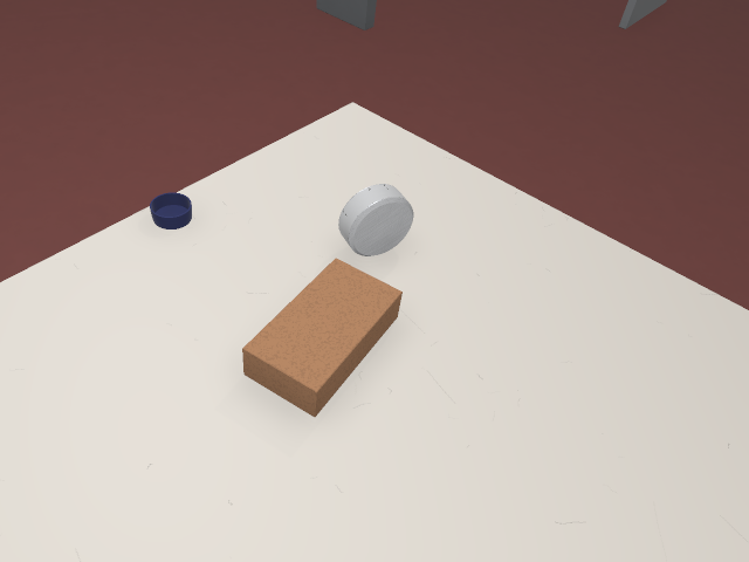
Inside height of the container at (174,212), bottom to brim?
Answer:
1.7 centimeters.
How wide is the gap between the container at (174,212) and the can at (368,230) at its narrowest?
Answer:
18.0 centimeters.
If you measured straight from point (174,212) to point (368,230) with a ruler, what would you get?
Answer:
24.4 centimeters.
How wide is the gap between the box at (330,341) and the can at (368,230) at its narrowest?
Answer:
3.8 centimeters.
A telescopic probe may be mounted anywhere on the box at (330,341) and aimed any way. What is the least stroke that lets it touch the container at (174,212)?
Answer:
19.5 centimeters.
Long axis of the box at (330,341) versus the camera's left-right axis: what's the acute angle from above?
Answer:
59°.
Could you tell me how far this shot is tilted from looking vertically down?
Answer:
45°.
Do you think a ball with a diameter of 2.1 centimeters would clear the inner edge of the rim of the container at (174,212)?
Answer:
Yes.
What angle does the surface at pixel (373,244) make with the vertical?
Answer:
0°.
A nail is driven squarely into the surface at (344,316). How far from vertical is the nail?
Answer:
0°.
